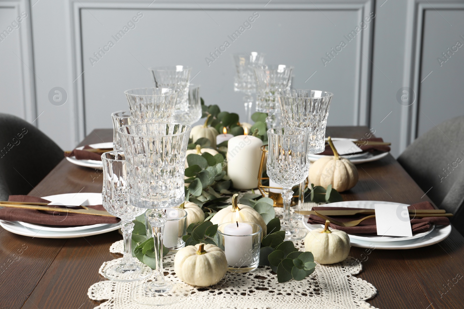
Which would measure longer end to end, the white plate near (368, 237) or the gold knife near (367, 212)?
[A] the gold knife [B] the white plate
A
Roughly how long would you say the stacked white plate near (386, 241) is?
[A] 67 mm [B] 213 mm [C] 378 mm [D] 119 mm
B
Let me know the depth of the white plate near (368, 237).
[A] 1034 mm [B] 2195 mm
A
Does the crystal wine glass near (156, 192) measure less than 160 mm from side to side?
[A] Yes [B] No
A
